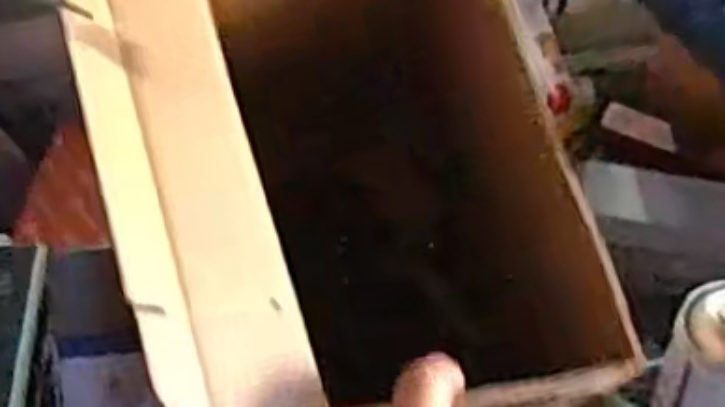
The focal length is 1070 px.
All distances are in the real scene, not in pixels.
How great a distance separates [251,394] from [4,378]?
191 millimetres

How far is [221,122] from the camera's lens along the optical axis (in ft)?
1.619

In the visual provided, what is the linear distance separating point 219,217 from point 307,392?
0.280ft

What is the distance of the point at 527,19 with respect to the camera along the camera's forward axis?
0.805 m

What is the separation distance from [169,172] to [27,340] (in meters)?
0.180

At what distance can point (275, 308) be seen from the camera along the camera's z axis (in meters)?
0.465

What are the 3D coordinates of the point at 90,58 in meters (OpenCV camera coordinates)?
(-0.118, -0.063, 0.456)

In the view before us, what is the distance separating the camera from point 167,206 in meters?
0.454

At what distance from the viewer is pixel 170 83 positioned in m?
0.485

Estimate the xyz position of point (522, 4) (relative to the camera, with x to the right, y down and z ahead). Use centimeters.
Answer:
(11.6, -14.6, 80.4)

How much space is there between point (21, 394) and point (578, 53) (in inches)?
20.92

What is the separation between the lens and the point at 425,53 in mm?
688

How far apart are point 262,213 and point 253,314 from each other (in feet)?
0.179

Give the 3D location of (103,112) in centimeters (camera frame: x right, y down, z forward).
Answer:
(-11.0, -3.9, 44.9)

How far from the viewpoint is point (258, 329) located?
45.6 cm

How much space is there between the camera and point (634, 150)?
2.587 feet

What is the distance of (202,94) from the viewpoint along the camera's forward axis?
49.3 cm

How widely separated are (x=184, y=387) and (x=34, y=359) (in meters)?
0.204
